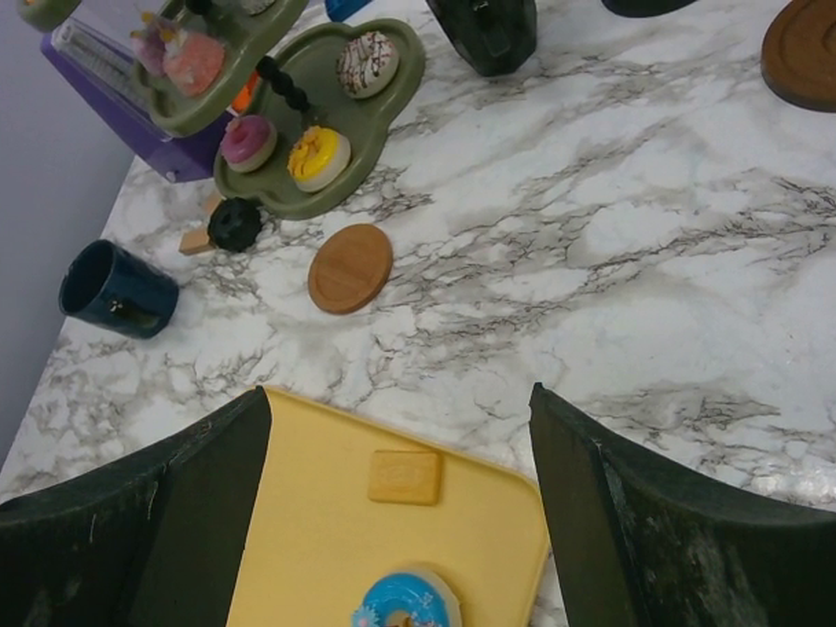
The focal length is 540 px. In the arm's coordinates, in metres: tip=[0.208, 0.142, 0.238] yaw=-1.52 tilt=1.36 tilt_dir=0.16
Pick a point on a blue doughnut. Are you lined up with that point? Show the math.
Blue doughnut: pixel (409, 594)
Where the gripper would land if lowered vertically: (588, 509)
Gap right in the picture ~ -0.107 m
Gap up in the picture ~ -0.046 m
Picture right, in the arm's axes = (cos(yaw), sin(yaw)) = (cos(-1.52), sin(-1.52)) = (0.051, -0.999)
Picture up, in the arm's axes = (-sin(yaw), cos(yaw)) = (0.999, 0.051)
Move = gap right * picture right + gap up * picture up = -0.107 * (0.051, -0.999) + (-0.046) * (0.999, 0.051) = (-0.051, 0.105) m
Goal = tip + move = (0.208, 0.142) + (-0.051, 0.105) = (0.157, 0.247) m
Length of the move = sqrt((-0.051)**2 + 0.105**2) = 0.117 m
Lined up (within 0.02 m)? 0.117 >= 0.02, so no
